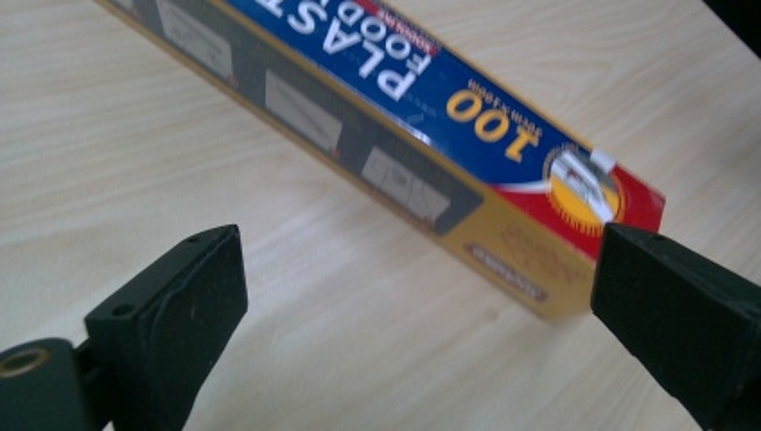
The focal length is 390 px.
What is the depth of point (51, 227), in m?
0.14
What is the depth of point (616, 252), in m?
0.09
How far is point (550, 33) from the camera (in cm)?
27.1
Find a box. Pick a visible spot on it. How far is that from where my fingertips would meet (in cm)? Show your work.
Where the fingertips would meet: at (413, 241), depth ≈ 11.4 cm
Box: at (429, 135), depth ≈ 13.4 cm
Ahead = object depth − fingertip depth = 13.4 − 11.4 = 2.0 cm
Right of the fingertips ≈ 0.7 cm
Down from the fingertips ≈ -3.5 cm
Straight-line distance = √(ahead² + right² + down²) = √(2.0² + 0.7² + (-3.5)²) = 4.1 cm
